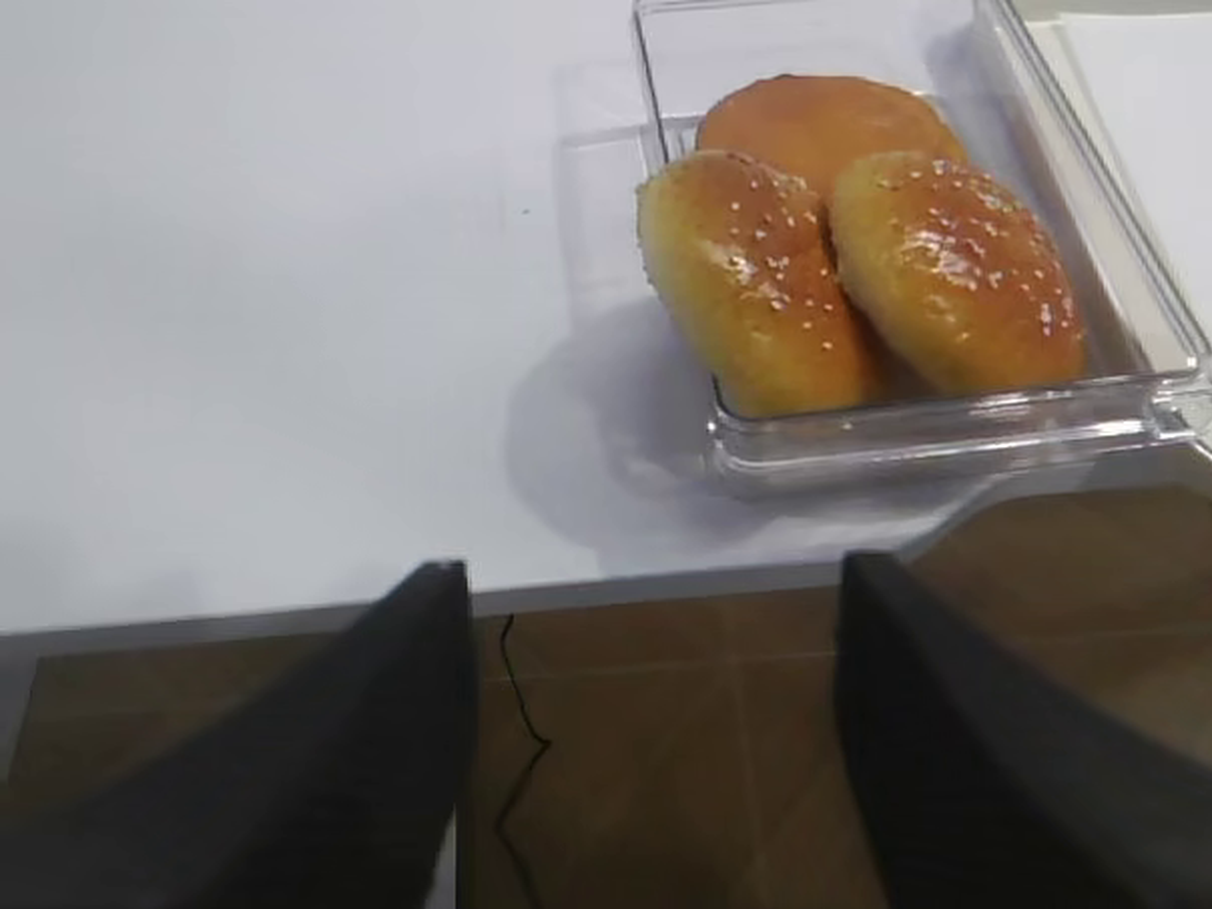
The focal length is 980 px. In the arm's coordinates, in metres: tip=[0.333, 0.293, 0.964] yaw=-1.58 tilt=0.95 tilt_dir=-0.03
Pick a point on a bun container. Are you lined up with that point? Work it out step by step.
Bun container: at (944, 430)
Spot straight below the gripper: (628, 870)
Gap right in the picture ~ 0.082 m
Gap up in the picture ~ 0.100 m
Picture right, in the arm's axes = (cos(yaw), sin(yaw)) = (cos(-1.58), sin(-1.58)) = (-0.009, -1.000)
Picture up, in the arm's axes = (-sin(yaw), cos(yaw)) = (1.000, -0.009)
Move = gap right * picture right + gap up * picture up = 0.082 * (-0.009, -1.000) + 0.100 * (1.000, -0.009) = (0.099, -0.083) m
Target = tip + move = (0.333, 0.293) + (0.099, -0.083) = (0.432, 0.210) m
Distance to move = sqrt(0.099**2 + (-0.083)**2) = 0.129 m
Lined up (within 0.02 m)? 0.129 >= 0.02, so no
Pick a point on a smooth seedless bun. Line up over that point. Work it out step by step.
Smooth seedless bun: at (825, 125)
Spot straight below the gripper: (628, 870)
Gap right in the picture ~ 0.065 m
Gap up in the picture ~ 0.224 m
Picture right, in the arm's axes = (cos(yaw), sin(yaw)) = (cos(-1.58), sin(-1.58)) = (-0.009, -1.000)
Picture up, in the arm's axes = (-sin(yaw), cos(yaw)) = (1.000, -0.009)
Move = gap right * picture right + gap up * picture up = 0.065 * (-0.009, -1.000) + 0.224 * (1.000, -0.009) = (0.223, -0.067) m
Target = tip + move = (0.333, 0.293) + (0.223, -0.067) = (0.556, 0.226) m
Distance to move = sqrt(0.223**2 + (-0.067)**2) = 0.233 m
Lined up before moving (within 0.02 m)? 0.233 >= 0.02, so no
